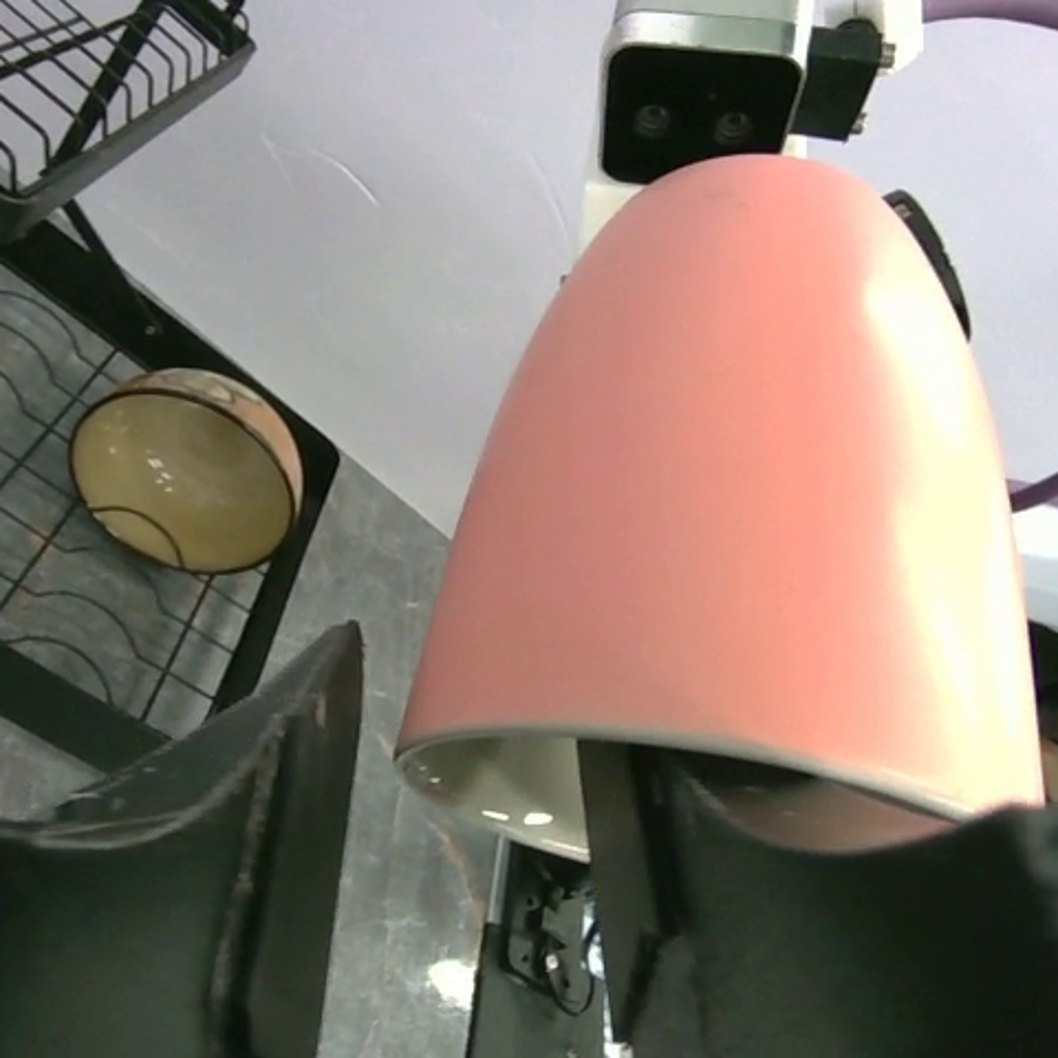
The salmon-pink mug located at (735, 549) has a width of 0.070m.
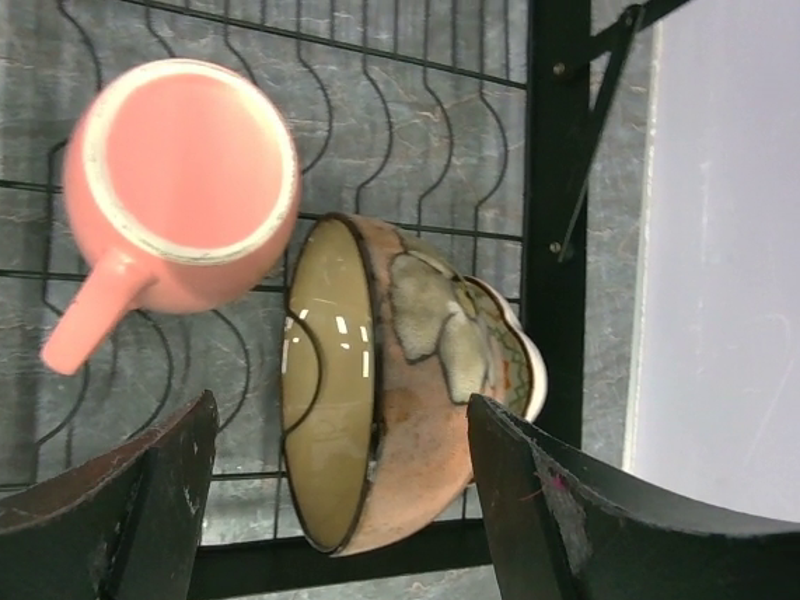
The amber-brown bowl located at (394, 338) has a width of 0.124m.
